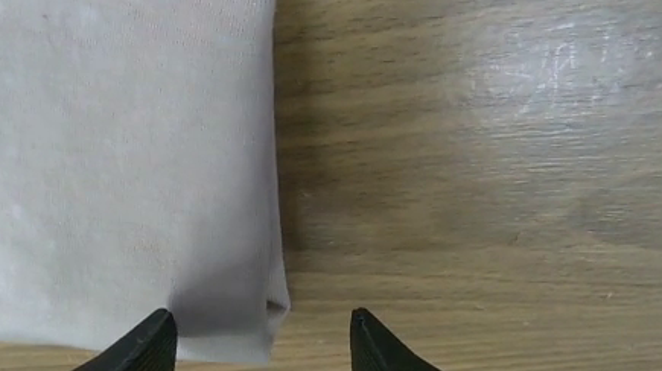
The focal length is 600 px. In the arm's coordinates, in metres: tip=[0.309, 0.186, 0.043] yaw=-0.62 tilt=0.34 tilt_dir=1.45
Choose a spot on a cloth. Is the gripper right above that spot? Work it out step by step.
Cloth: pixel (34, 160)
Where the gripper would land: (269, 289)
Offset right in the picture ≈ -0.061 m
Offset up in the picture ≈ 0.032 m
Picture right, in the arm's axes = (cos(yaw), sin(yaw)) = (cos(-0.62), sin(-0.62)) = (0.814, -0.581)
Picture up, in the arm's axes = (-sin(yaw), cos(yaw)) = (0.581, 0.814)
Move = offset right * picture right + offset up * picture up = -0.061 * (0.814, -0.581) + 0.032 * (0.581, 0.814) = (-0.031, 0.061) m
Target = tip + move = (0.309, 0.186) + (-0.031, 0.061) = (0.278, 0.247) m
Distance to move = sqrt((-0.031)^2 + 0.061^2) = 0.068 m
Lined up (within 0.02 m)? 0.068 >= 0.02, so no
